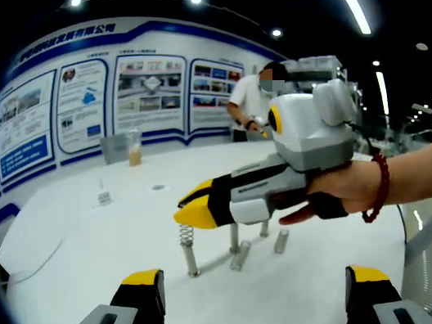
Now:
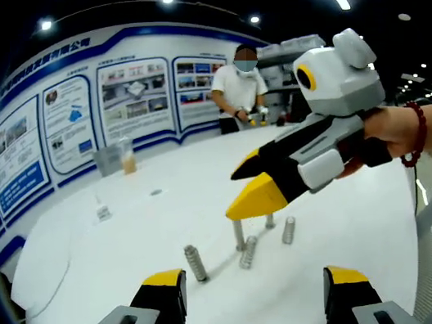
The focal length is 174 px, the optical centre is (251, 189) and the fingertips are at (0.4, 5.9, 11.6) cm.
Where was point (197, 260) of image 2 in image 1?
[190, 255]
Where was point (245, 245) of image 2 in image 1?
[238, 248]
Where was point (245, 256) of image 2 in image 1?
[237, 258]
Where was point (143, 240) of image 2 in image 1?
[140, 230]
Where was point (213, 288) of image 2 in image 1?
[204, 284]
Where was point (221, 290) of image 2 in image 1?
[211, 286]
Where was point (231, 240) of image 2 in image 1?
[226, 242]
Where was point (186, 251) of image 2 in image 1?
[184, 244]
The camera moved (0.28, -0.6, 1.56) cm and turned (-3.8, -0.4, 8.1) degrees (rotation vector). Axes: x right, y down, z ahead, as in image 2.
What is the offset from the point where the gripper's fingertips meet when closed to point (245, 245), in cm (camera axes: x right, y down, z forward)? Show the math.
In image 1: (238, 248)
Lens distortion: small
Corrected for the turn = (238, 248) rotated by (3.8, 0.4, -8.1) degrees = (247, 237)
Parallax in y = 237 − 245 = -8 px, too small to triangulate
Depth ≈ 24.1 cm
Right of the camera ≈ -0.9 cm
Down from the camera ≈ 8.1 cm
From the fingertips = (right, down, depth) − fingertips = (-0.9, 8.1, 24.1) − (0.4, 5.9, 11.6) = (-1.3, 2.2, 12.5) cm
Is that point where the fingertips would close? no
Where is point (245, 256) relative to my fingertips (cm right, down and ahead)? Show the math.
In image 1: (237, 258)
Lens distortion: too large to triangulate
Depth ≈ 22.3 cm
Right of the camera ≈ -0.8 cm
Down from the camera ≈ 9.2 cm
From the fingertips = (right, down, depth) − fingertips = (-0.8, 9.2, 22.3) − (0.4, 5.9, 11.6) = (-1.2, 3.3, 10.7) cm
Is that point where the fingertips would close? no
